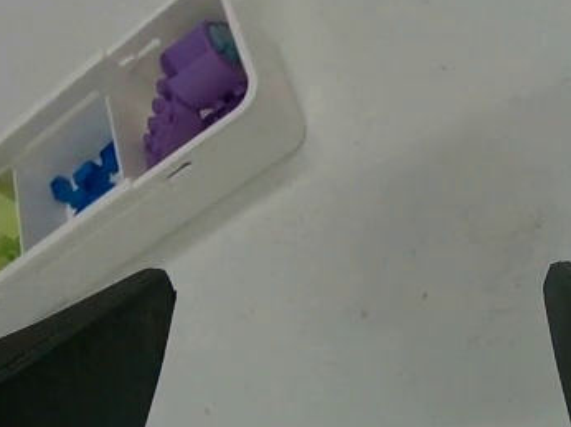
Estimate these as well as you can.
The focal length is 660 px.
Quick check: fingertips to the white three-compartment plastic tray at pixel (99, 107), along the approach axis, how far (meters)? Digits only.
Answer: 0.215
how far sideways is the white three-compartment plastic tray at pixel (99, 107) from the tool tip
(Unit: meters) Digits only. Use signs: + is left.
Answer: 0.164
